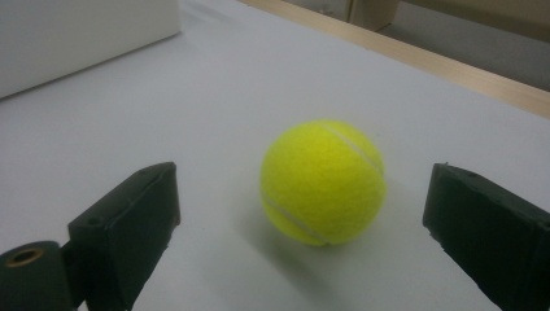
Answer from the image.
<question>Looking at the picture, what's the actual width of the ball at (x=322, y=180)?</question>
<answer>about 6.0 cm</answer>
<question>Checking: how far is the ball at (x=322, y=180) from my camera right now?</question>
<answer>about 12.6 cm</answer>
